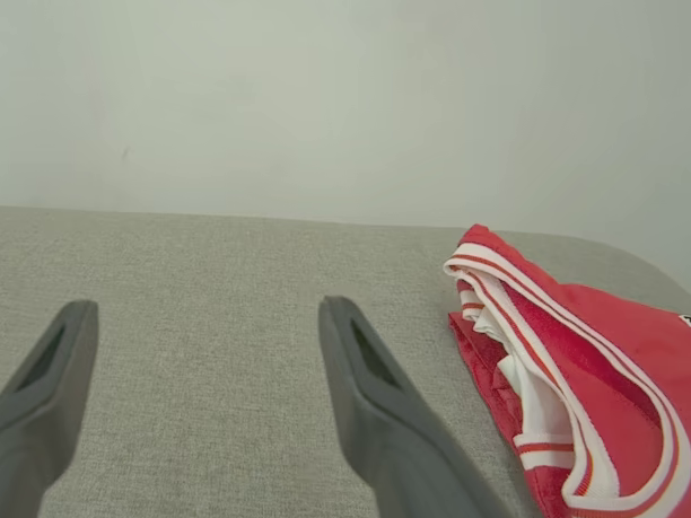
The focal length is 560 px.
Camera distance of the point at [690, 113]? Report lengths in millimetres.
Around 677 mm
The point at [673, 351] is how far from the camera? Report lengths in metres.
Around 0.315 m
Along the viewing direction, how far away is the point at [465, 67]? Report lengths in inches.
Around 24.8 in
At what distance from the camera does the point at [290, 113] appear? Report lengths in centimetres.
Around 62.5 cm
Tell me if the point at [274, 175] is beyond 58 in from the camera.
No
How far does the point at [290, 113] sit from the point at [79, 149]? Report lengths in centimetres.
Around 24.7 cm
